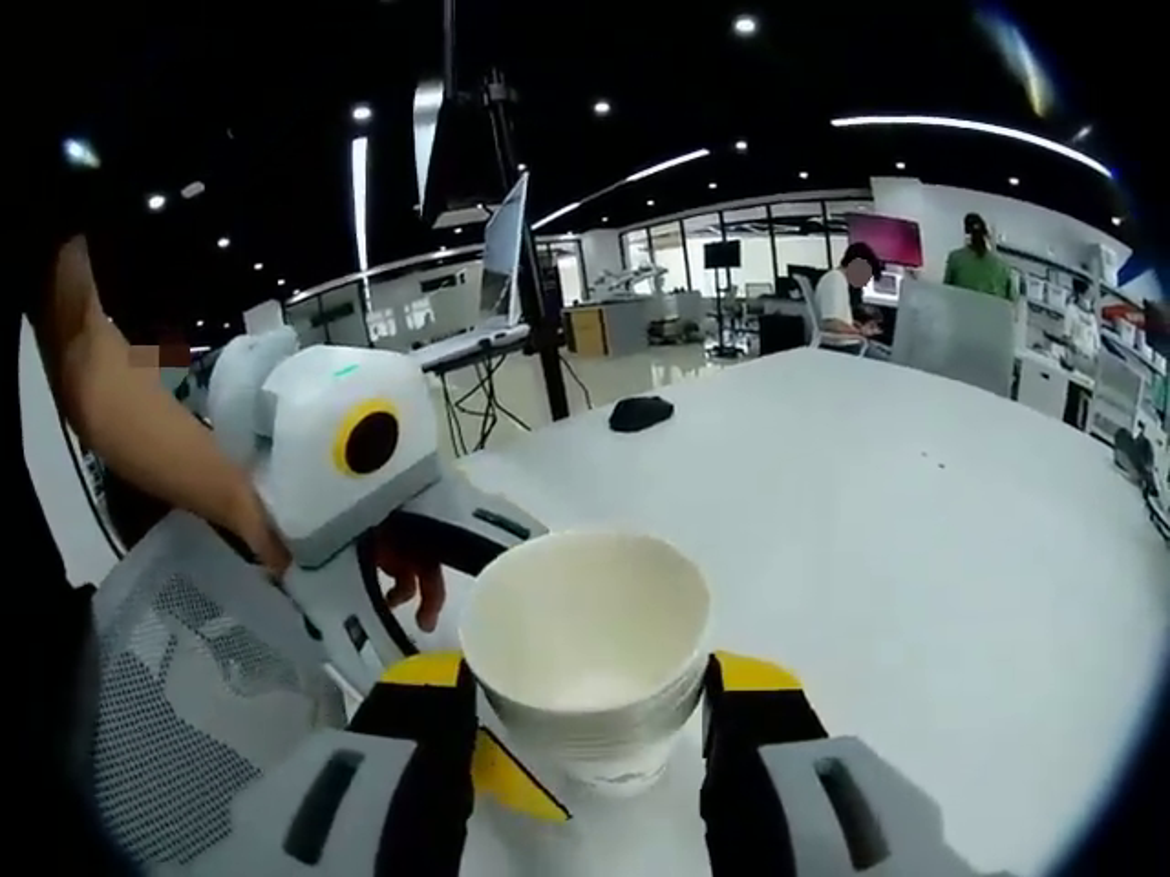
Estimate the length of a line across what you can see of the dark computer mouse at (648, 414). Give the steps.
Real span ≈ 8.8 cm
Opposite edges: (611, 414), (671, 414)
Apparent span = 671 − 611 = 60 px
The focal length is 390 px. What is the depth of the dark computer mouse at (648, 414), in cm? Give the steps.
Depth = focal length × real span / apparent span = 390 × 8.8 / 60 = 57.2 cm
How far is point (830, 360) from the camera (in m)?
0.808
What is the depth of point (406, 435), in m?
0.133
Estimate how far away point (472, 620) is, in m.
0.099
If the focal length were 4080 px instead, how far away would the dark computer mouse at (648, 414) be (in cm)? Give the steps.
Depth = focal length × real span / apparent span = 4080 × 8.8 / 60 = 598.4 cm
